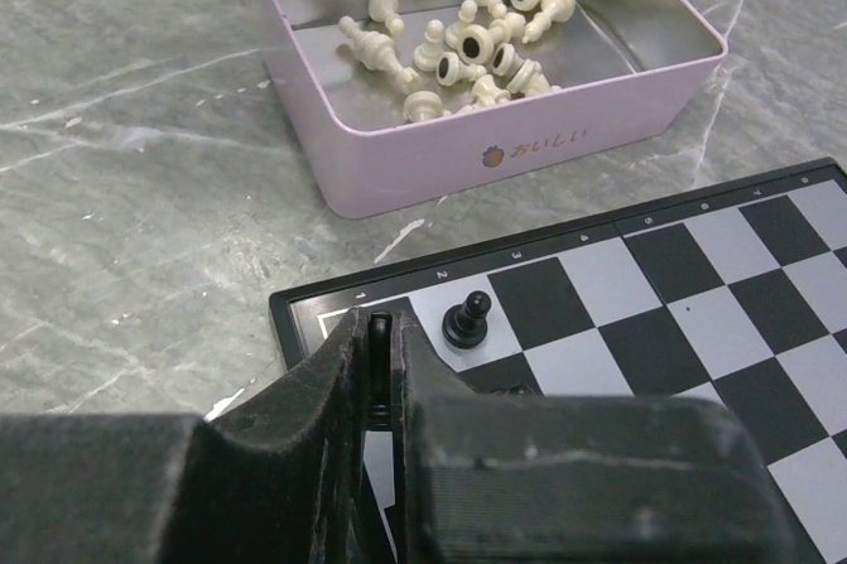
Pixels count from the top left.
Question: Not the length, the width: how wide is the black pawn? Reply in plain English.
Answer: About 1.5 centimeters.

Question: What's the distance from my viewpoint to the black pawn? Reply in plain English.
Answer: I'd estimate 18.0 centimeters.

